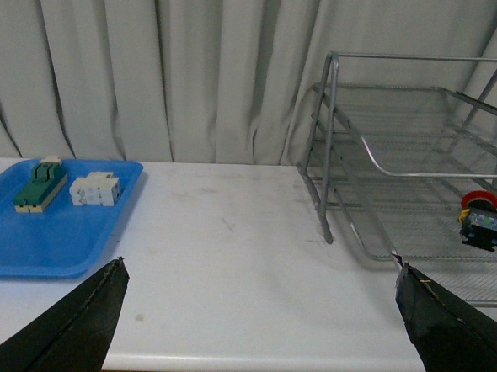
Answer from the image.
1. Along the approach direction, how far is the rack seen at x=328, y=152 past the fingertips (centimeters)?
39.7
2. What distance lies between the button and the tips of the gripper (centimeters)?
37.5
3. For alignment with the rack, would you move the gripper left or right?
right
